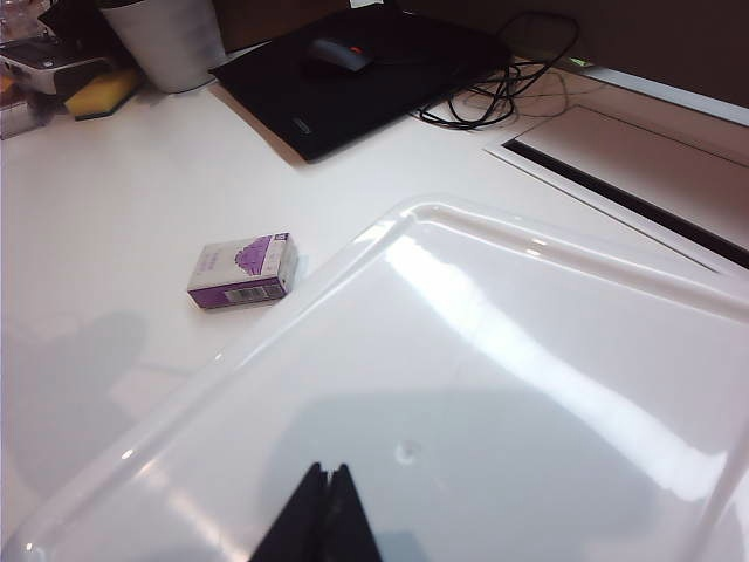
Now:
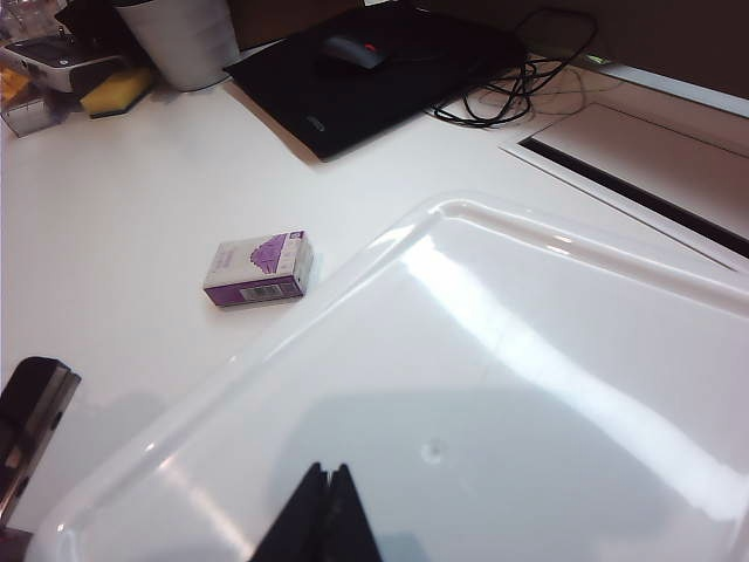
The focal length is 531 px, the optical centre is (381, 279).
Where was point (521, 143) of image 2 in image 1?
[504, 145]
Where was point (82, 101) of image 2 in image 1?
[66, 103]
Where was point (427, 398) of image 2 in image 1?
[410, 398]
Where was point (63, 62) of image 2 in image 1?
[47, 64]
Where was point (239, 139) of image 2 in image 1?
[224, 141]
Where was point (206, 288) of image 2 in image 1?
[190, 291]
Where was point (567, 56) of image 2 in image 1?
[549, 59]
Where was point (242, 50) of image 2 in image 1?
[228, 52]
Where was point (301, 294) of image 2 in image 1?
[284, 295]
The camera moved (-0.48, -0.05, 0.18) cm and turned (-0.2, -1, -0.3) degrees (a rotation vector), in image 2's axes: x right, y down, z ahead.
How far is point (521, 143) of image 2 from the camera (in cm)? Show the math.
In image 1: (504, 145)
Lens distortion: small
Corrected for the turn = (504, 145) rotated by (0.2, 1, 0.3) degrees = (515, 143)
Parallax in x = 515 - 521 = -6 px, too small to triangulate
Depth by eye: about 49.7 cm
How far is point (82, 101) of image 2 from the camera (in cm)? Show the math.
In image 1: (66, 103)
Lens distortion: small
Corrected for the turn = (66, 103) rotated by (0.2, 1, 0.3) degrees = (79, 101)
Parallax in x = 79 - 82 = -3 px, too small to triangulate
Depth by eye: about 80.2 cm
